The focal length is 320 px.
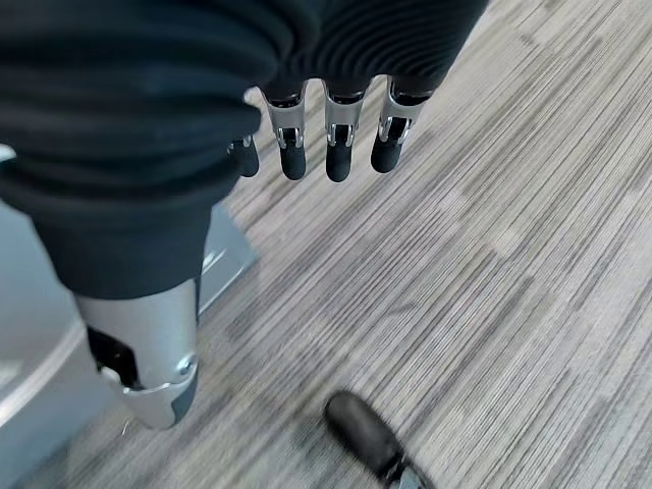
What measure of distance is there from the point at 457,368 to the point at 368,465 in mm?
201

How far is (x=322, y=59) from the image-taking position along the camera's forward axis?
0.07m

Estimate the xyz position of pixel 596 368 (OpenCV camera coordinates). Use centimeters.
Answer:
(45.4, 17.3, 50.8)

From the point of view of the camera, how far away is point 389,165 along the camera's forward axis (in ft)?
0.61

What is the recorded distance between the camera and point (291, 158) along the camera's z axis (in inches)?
6.87

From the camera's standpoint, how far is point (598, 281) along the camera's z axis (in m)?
0.56

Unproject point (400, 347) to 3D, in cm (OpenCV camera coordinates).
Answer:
(14.6, 14.3, 51.9)

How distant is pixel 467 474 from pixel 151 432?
0.46 m

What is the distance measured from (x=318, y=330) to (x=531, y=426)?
1.148 ft

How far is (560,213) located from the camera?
0.60 metres

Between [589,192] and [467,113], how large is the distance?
278 millimetres

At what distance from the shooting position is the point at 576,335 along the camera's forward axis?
0.52 m

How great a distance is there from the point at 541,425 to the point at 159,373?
2.007 ft

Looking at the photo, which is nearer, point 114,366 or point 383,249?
point 114,366

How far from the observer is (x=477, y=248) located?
57.8 centimetres

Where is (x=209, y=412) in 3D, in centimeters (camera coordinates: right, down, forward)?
(-15.0, 22.7, 47.9)

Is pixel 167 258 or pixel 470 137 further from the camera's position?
pixel 470 137

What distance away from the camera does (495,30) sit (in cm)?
74.1

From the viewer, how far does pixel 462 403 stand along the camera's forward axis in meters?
0.49

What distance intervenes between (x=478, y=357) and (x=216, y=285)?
426 millimetres

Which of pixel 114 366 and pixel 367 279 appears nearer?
pixel 114 366
